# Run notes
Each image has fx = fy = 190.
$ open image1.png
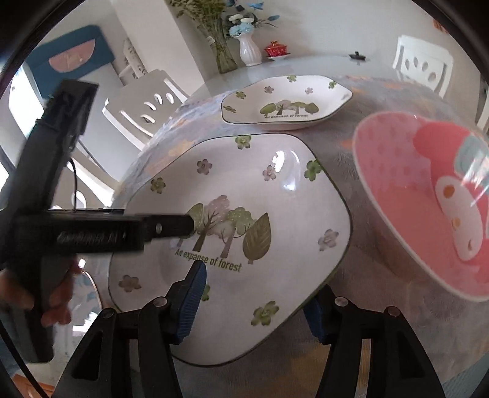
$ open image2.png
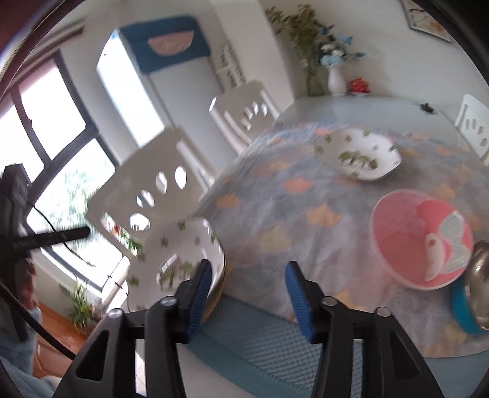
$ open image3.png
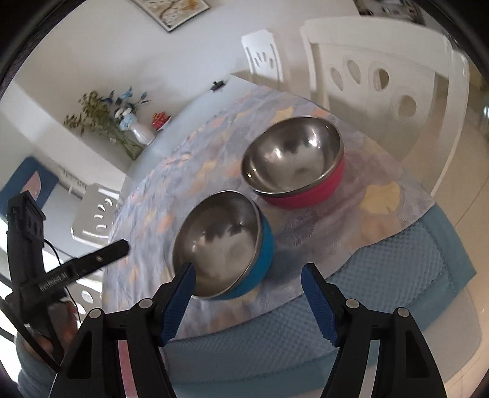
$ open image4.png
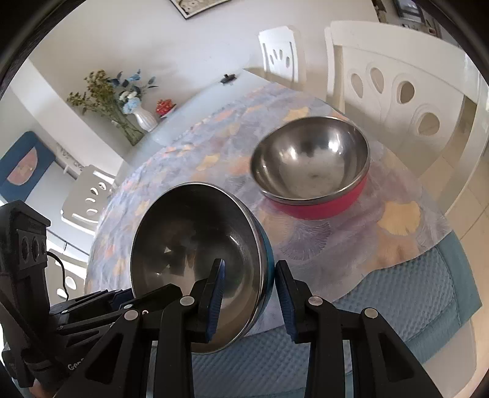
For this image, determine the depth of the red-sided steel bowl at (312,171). Roughly 0.192 m.
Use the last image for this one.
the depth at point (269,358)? Estimated at 0.139 m.
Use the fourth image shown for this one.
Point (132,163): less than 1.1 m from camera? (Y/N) Y
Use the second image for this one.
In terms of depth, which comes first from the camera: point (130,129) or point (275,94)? That's point (275,94).
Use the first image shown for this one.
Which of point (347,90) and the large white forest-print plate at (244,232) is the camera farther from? Point (347,90) is further.
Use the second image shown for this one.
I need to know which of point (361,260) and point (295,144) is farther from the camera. Farther: point (295,144)
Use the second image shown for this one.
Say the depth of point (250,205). 0.352 m.
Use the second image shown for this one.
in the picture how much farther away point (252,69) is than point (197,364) 0.536 m more distance.
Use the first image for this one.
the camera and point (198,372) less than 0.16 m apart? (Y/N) Y
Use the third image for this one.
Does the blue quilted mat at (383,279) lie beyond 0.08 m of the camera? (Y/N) Y
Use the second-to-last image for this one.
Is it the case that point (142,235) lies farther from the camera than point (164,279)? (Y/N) Y
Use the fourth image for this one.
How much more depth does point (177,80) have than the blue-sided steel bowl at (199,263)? 0.561 m more distance.
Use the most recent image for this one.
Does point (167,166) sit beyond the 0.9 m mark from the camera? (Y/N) N
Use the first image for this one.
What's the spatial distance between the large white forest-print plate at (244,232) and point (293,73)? Best guess: 0.510 m.
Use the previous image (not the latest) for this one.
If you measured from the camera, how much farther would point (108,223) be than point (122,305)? Depth difference is 0.367 m.
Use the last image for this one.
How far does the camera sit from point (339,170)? Depth: 0.172 m.
